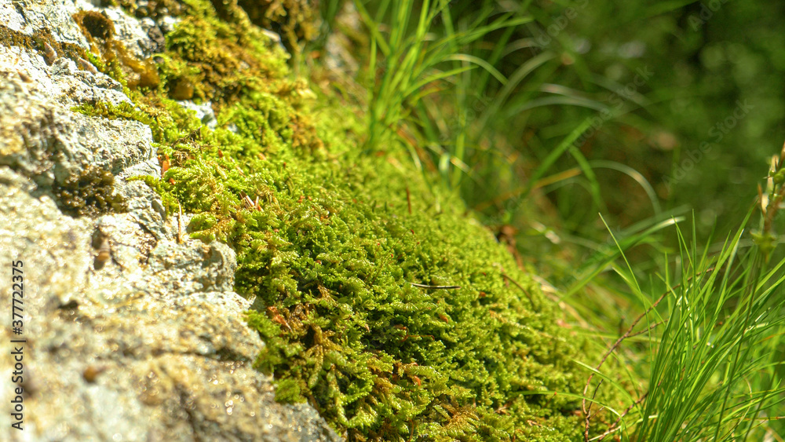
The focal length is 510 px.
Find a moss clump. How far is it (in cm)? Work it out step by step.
Pixel: (88, 194)
Opposite edges: (52, 192), (122, 197)
Apparent size = sqrt((122 - 52)^2 + (197 - 192)^2) = 70 px
Physical size: about 3.2 cm
Distance from the camera = focal length * physical size / apparent size = 510 * 3.2 / 70 = 23.3 cm
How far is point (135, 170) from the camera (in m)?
0.26
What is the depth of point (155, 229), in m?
0.25
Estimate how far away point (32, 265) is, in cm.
21.0
